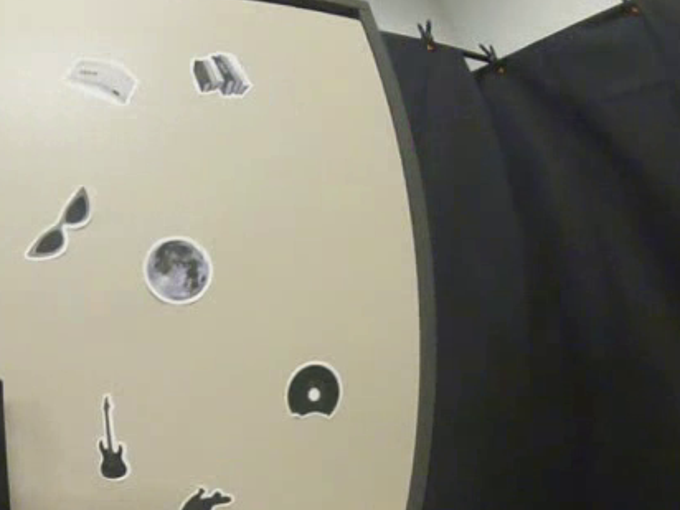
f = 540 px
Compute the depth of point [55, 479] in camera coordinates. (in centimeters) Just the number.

26.2

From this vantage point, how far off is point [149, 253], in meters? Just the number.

0.318

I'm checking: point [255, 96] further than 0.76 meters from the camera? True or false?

false

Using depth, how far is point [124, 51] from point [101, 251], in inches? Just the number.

6.6

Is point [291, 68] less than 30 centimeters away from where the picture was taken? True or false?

false

